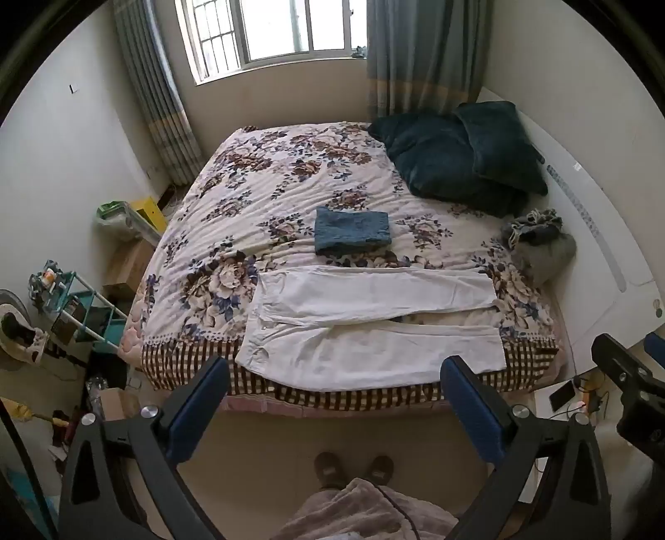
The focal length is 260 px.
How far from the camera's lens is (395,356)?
710 mm

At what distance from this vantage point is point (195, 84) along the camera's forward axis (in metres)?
1.370

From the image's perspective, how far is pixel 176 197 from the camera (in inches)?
80.67

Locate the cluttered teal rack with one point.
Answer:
(83, 308)

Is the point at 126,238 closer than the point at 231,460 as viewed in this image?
No

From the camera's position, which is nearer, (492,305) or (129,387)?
(492,305)

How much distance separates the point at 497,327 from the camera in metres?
0.733

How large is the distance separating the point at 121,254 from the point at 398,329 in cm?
191.8

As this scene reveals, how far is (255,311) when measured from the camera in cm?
81.2

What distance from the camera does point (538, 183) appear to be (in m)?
0.813

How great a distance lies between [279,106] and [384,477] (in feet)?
7.978

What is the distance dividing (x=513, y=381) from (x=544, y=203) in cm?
83.4

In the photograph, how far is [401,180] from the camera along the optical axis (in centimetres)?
116.7

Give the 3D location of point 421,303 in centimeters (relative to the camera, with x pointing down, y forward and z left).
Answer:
(6.9, 80.6, -29.1)

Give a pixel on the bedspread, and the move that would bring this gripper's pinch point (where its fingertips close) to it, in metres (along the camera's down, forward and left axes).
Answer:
(266,195), offset (-0.446, 1.011, 0.316)

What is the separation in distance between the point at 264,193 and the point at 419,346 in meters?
0.960

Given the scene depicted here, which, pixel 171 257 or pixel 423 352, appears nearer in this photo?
pixel 423 352

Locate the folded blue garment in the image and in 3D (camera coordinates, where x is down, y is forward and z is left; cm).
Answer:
(353, 231), at (-19.0, 93.9, -7.5)

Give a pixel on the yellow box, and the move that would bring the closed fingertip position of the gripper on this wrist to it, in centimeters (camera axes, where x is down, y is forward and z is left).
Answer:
[150, 212], offset (-56.7, 139.8, 139.3)

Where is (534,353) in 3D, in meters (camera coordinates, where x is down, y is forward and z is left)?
(0.247, 0.651, -0.695)

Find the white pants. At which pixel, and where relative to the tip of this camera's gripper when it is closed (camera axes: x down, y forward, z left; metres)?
[373, 320], offset (0.084, 0.651, -0.127)

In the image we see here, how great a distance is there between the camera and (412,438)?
93.2 cm
